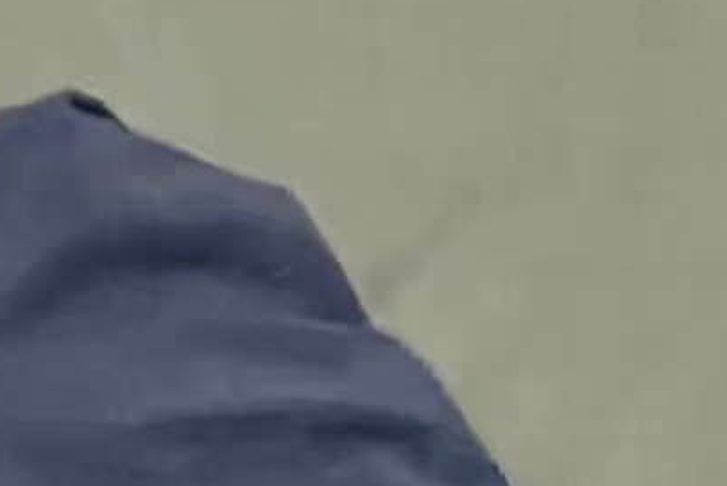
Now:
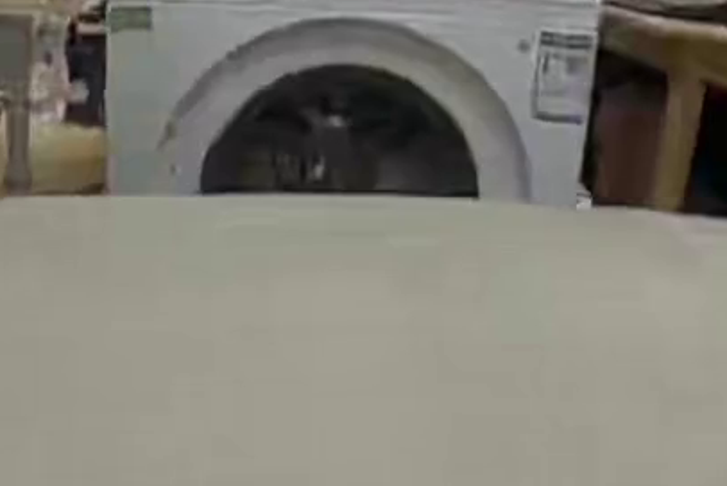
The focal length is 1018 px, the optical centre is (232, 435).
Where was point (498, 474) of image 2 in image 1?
[274, 148]
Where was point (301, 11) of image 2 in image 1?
out of view
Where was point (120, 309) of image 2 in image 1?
out of view
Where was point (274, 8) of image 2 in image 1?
out of view
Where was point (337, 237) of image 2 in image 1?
out of view
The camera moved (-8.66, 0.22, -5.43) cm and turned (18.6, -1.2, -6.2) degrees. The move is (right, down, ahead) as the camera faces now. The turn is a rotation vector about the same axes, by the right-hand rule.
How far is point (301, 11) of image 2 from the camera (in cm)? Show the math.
Same point in image 1: out of view, so can't triangulate
Estimated depth ≈ 110.9 cm
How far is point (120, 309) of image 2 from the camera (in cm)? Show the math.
Same point in image 1: out of view, so can't triangulate
Estimated depth ≈ 60.6 cm
